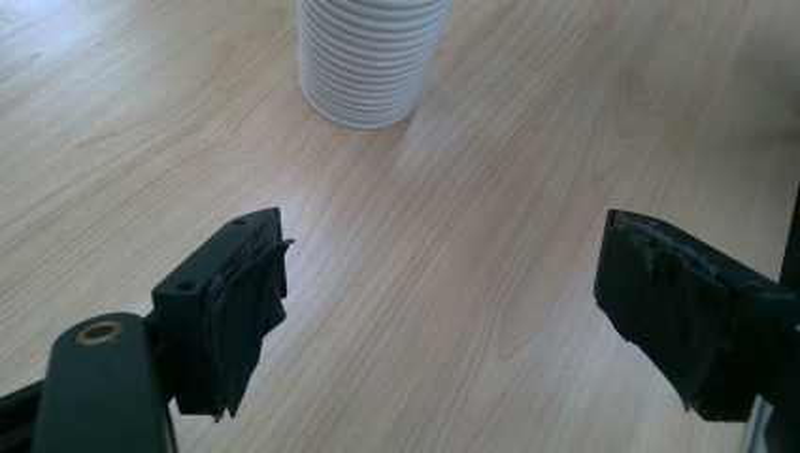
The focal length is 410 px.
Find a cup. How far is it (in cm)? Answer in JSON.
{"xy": [368, 40], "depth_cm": 17.6}
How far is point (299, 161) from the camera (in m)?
0.216
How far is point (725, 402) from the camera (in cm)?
6.3
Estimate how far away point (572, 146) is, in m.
0.259
